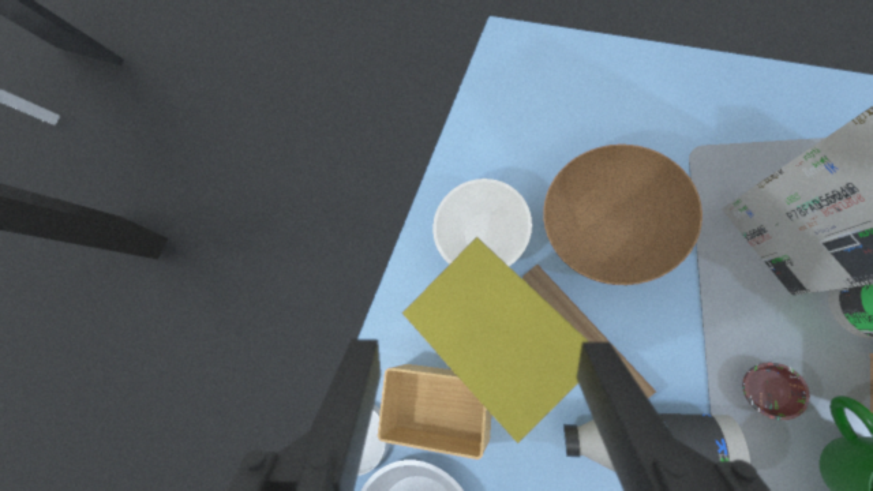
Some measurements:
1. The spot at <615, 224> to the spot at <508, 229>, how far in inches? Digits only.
4.8
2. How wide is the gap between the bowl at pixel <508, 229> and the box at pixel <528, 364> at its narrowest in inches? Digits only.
0.4
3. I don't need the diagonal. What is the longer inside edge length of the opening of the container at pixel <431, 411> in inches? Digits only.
4.2
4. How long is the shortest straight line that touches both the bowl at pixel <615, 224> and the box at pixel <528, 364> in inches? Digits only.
2.2
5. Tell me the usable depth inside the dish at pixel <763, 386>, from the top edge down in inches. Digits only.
0.5
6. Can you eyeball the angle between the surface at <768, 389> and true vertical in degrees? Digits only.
90
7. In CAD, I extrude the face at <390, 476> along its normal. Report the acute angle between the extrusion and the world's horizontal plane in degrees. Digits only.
40
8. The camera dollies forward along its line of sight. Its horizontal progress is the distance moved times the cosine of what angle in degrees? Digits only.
71
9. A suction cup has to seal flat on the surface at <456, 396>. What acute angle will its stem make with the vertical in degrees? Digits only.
0
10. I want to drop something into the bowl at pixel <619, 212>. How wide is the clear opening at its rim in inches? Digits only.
5.8
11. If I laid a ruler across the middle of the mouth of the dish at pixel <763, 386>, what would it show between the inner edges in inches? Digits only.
1.8
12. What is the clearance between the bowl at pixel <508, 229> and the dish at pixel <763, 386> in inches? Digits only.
9.4
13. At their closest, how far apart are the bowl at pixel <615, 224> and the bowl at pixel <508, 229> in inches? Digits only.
0.5
